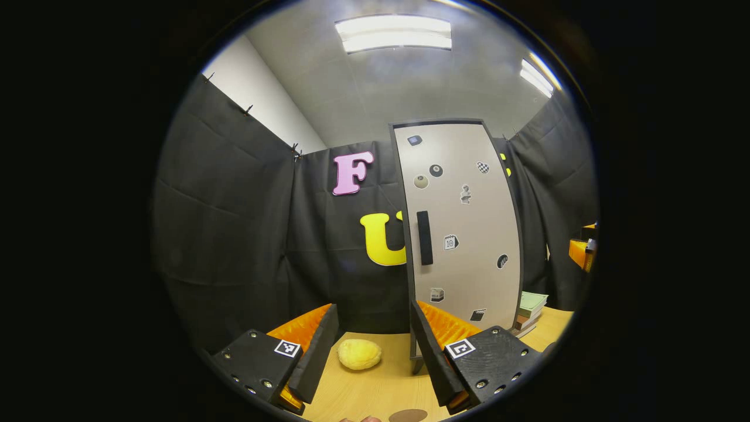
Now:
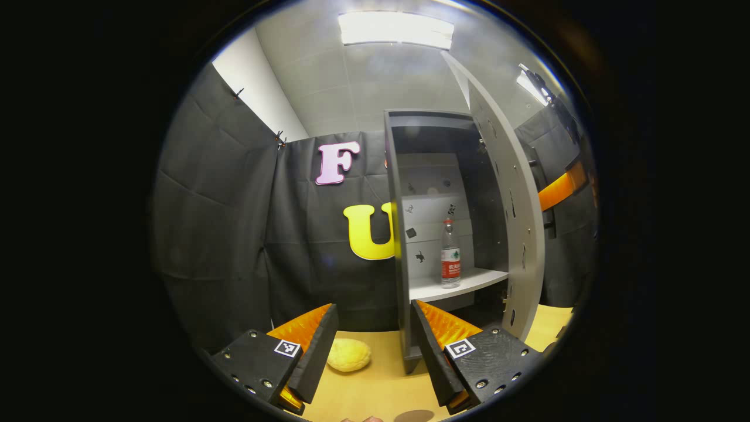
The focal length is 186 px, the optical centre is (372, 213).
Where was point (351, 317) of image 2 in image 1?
[366, 320]
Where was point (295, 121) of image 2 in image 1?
[311, 132]
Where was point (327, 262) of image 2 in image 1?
[345, 268]
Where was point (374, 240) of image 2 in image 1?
[389, 247]
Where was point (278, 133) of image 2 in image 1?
[293, 146]
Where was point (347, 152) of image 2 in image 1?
[361, 162]
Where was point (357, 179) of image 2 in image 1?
[372, 188]
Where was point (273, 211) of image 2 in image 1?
[293, 221]
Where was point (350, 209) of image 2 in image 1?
[366, 217]
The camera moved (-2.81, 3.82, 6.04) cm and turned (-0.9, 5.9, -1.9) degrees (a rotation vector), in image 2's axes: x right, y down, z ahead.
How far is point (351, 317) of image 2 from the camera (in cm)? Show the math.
Same point in image 1: (366, 320)
Lens distortion: too large to triangulate
Depth ≈ 88.1 cm
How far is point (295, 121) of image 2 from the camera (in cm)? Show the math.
Same point in image 1: (311, 132)
Lens distortion: too large to triangulate
Depth ≈ 233.7 cm
